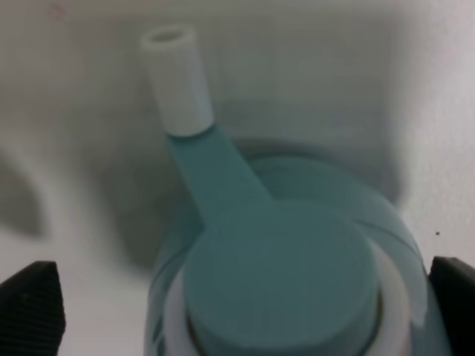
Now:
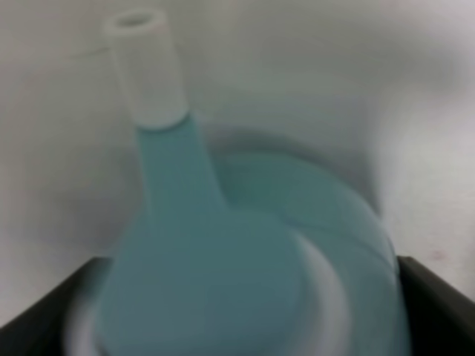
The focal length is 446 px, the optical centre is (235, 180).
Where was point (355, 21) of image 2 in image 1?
out of view
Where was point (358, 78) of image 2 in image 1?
out of view
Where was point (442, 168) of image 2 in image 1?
out of view
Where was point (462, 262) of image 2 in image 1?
out of view
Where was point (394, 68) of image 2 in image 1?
out of view
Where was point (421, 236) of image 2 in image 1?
out of view
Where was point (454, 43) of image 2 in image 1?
out of view
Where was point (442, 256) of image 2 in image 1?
out of view
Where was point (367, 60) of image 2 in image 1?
out of view
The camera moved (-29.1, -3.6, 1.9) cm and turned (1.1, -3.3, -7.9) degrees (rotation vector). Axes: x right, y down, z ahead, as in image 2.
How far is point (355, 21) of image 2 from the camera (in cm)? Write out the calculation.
Match in image 1: out of view, so can't triangulate
Depth ≈ 8.9 cm
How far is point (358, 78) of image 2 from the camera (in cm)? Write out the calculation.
Match in image 1: out of view, so can't triangulate
Depth ≈ 9.5 cm
